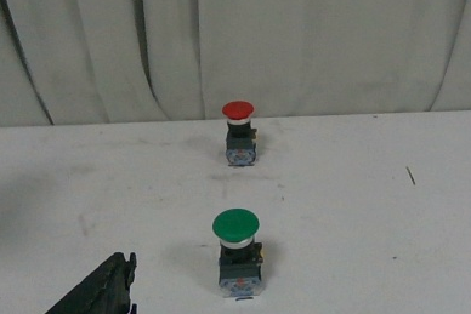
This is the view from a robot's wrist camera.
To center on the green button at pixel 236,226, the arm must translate left.
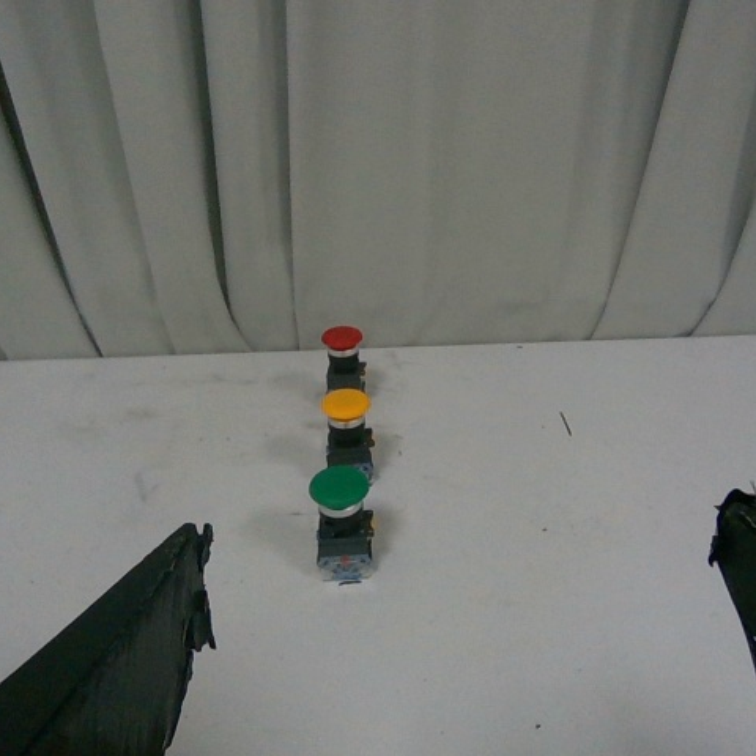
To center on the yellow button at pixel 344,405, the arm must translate left.
